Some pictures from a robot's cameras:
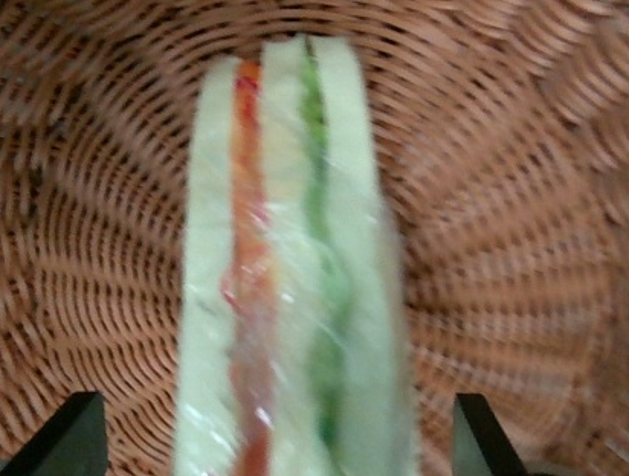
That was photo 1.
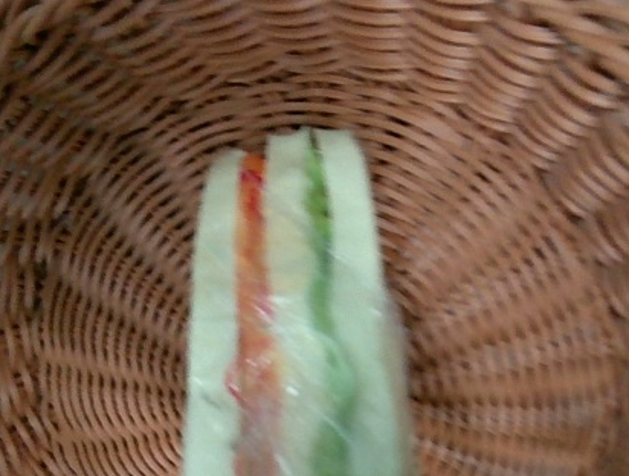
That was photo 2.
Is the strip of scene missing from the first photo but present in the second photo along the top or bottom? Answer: Top
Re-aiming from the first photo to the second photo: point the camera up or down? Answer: Up
